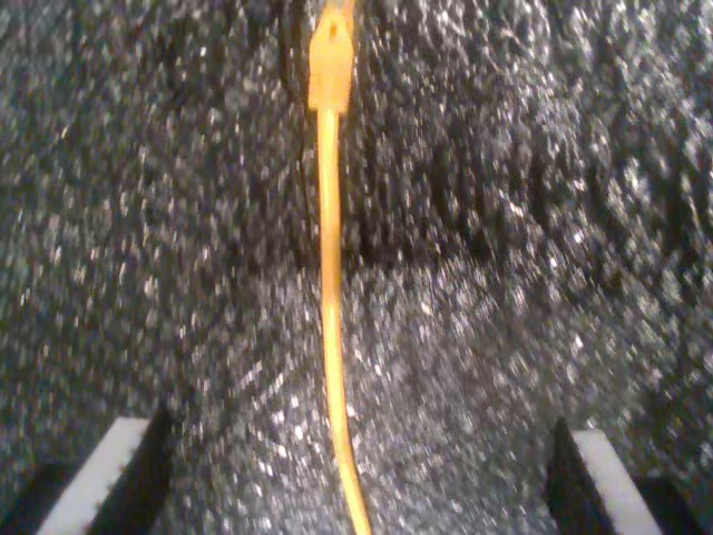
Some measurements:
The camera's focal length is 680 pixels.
**From the camera's point of view, how much farther is the point at 521,410 than the point at 266,169?**
3.7 centimetres farther.

**Which has the larger depth value, the point at 154,317 or the plug at 331,50?**
The point at 154,317 is deeper.

**Depth estimate for the point at 322,76, please.**
I'd estimate 18.7 centimetres.

**Find out if the point at 241,321 is farther than 10 centimetres from the camera
True or false?**
True.

